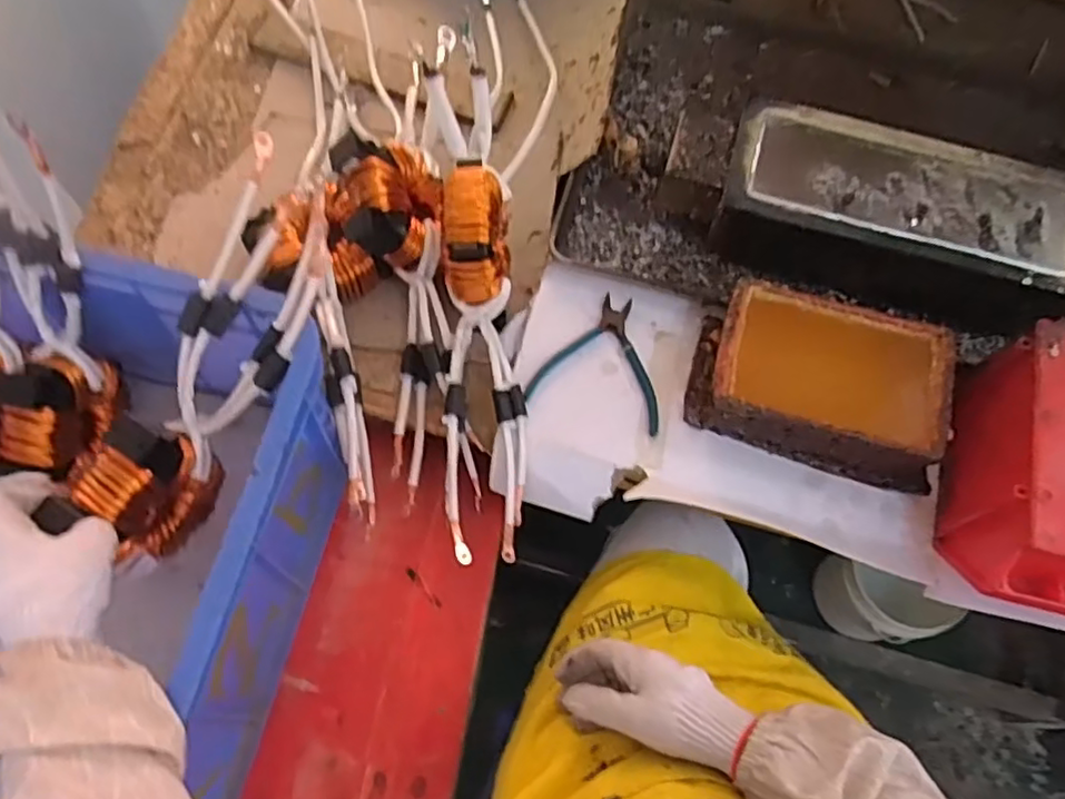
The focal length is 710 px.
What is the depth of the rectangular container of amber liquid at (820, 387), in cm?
64.7
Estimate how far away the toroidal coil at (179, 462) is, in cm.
53.5
